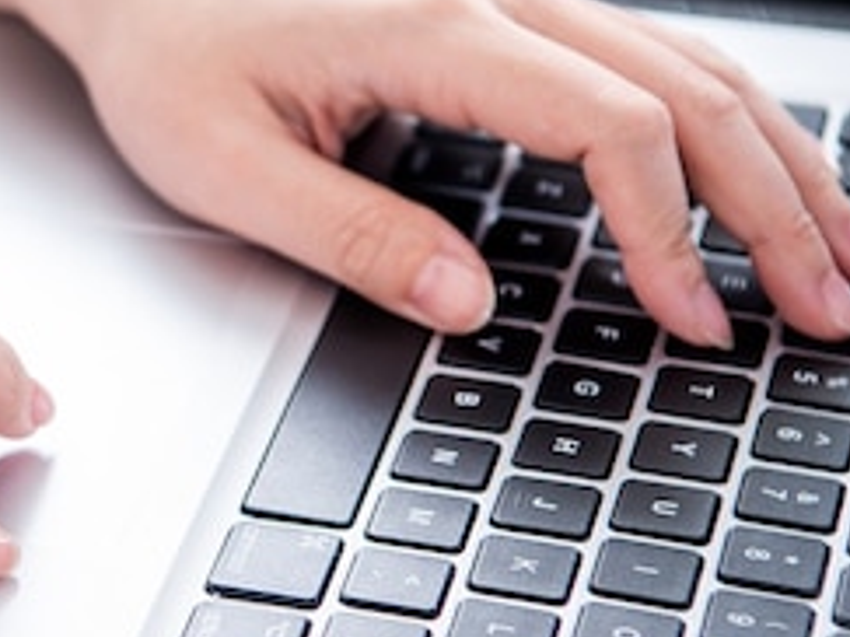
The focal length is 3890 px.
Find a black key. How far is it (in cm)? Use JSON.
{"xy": [337, 414], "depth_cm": 105.8}
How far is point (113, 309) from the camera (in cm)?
110.3
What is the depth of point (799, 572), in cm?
98.5
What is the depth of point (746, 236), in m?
1.076
